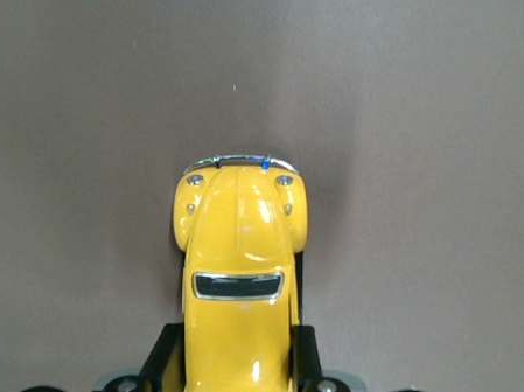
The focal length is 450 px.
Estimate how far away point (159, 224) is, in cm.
17.3
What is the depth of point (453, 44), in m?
0.173
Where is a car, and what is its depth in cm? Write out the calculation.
Pixel: (238, 291)
Edge pixels: (182, 303), (300, 303)
Span in pixels = 300 - 182 = 118 px
True span ~ 3.8 cm
Depth = focal length * true span / span in pixels = 450 * 3.8 / 118 = 14.5 cm
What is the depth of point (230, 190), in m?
0.146
